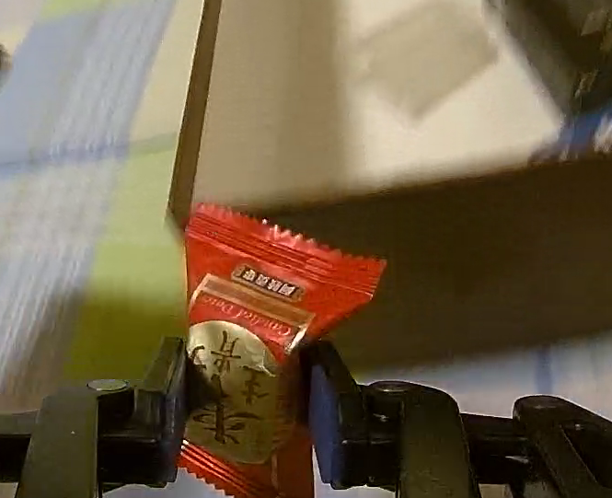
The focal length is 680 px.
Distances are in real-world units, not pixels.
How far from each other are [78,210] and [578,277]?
0.932 ft

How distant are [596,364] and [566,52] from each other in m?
0.147

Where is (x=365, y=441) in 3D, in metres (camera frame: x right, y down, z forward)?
(0.008, 0.027, 0.093)

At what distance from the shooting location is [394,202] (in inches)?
7.74

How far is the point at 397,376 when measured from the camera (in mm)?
283

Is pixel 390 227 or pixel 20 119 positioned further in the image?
pixel 20 119

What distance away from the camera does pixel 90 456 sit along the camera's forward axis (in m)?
0.076

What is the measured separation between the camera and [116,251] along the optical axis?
366 millimetres

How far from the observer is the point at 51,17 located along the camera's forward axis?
21.23 inches

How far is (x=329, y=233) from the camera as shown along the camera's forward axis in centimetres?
20.7

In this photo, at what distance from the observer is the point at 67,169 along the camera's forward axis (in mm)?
418

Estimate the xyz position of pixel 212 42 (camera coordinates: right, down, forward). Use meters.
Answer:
(-0.036, -0.080, 0.260)

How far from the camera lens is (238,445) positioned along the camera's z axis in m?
0.126

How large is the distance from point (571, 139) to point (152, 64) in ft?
0.961

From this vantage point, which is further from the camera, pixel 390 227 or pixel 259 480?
pixel 390 227

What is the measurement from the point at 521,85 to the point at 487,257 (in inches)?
7.14

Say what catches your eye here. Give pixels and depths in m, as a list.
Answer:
- open box (433, 218): 0.202 m
- red candy (258, 365): 0.122 m
- small carton (598, 25): 0.311 m

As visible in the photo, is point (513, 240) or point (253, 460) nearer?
point (253, 460)
